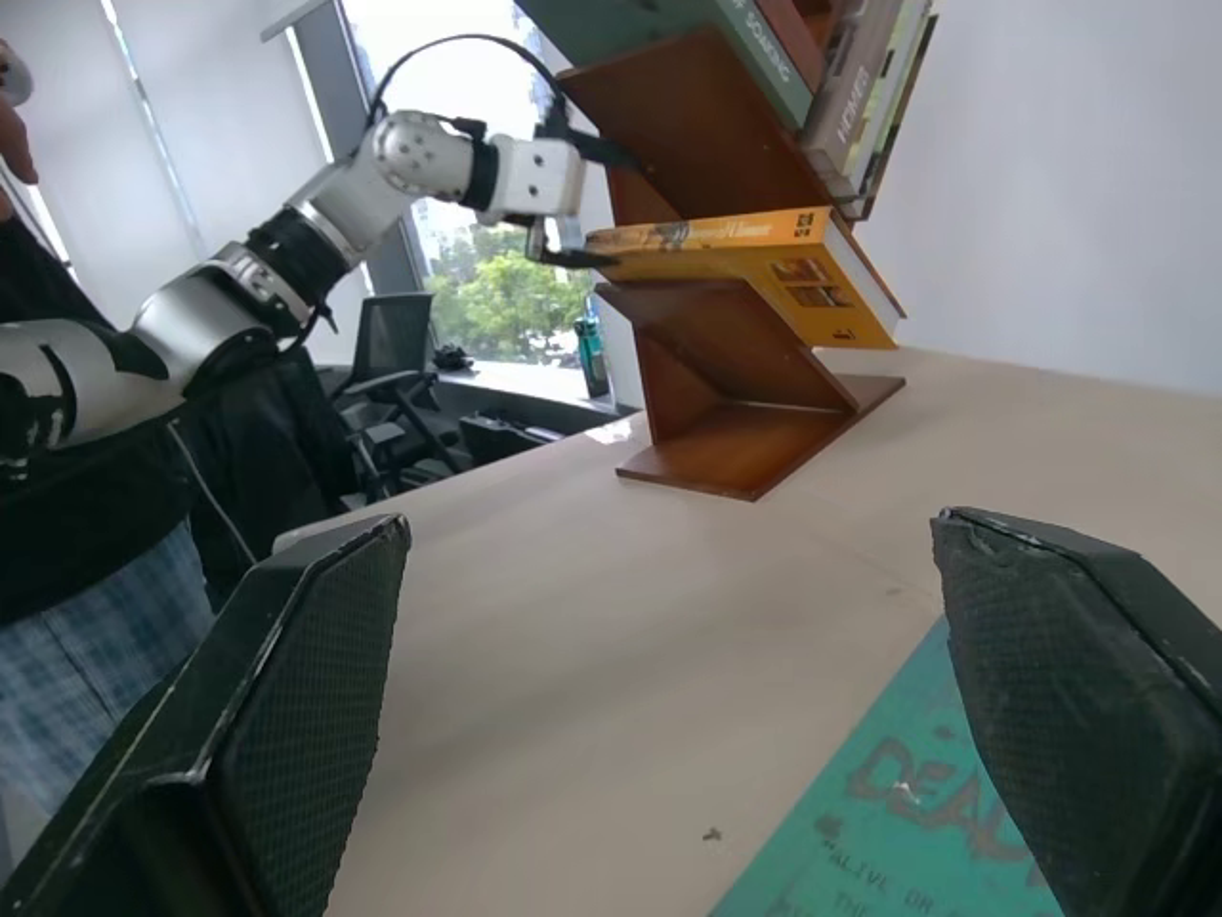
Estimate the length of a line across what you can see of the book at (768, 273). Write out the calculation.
Real span ≈ 20.7 cm
Edges: (610, 266), (879, 279)
Span in pixels = √((879 - 610)² + (279 - 266)²) = 269 px
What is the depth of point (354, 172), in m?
0.494
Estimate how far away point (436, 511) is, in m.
0.756
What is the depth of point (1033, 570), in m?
0.076
